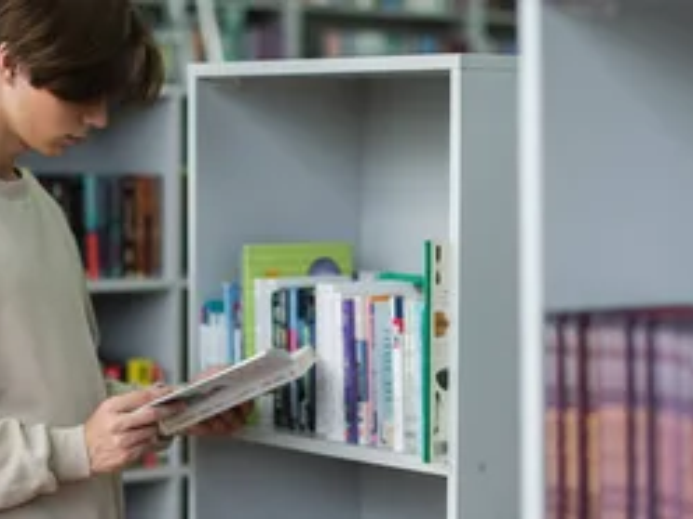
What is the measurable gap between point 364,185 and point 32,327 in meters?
1.00

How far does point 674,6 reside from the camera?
1930 millimetres

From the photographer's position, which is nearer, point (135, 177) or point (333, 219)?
point (333, 219)

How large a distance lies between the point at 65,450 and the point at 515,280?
66cm

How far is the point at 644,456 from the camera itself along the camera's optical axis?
172 cm

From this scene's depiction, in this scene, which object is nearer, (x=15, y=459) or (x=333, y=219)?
(x=15, y=459)

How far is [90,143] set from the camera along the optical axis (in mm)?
4281

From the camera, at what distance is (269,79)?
3.16 m

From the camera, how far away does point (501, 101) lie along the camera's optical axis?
275 cm

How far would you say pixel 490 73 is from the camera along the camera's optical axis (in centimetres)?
272

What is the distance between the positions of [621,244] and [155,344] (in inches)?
97.8

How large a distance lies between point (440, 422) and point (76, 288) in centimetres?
52

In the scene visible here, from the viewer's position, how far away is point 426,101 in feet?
10.7

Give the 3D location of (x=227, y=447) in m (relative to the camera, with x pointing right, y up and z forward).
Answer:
(-0.18, -0.28, 3.20)

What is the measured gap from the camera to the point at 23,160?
4.19m

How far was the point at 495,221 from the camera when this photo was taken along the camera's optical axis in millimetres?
2767

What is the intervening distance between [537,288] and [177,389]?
1006mm

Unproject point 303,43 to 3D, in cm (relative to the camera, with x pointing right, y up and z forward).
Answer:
(-12, 61, 610)

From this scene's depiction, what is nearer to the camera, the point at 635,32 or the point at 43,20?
the point at 635,32

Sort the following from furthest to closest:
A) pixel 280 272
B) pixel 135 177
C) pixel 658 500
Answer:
pixel 135 177, pixel 280 272, pixel 658 500

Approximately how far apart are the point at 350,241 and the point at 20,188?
0.92 metres

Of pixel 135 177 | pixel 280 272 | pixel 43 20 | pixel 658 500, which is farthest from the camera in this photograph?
pixel 135 177

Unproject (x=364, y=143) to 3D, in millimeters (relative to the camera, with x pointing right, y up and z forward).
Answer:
(29, 183, 3394)
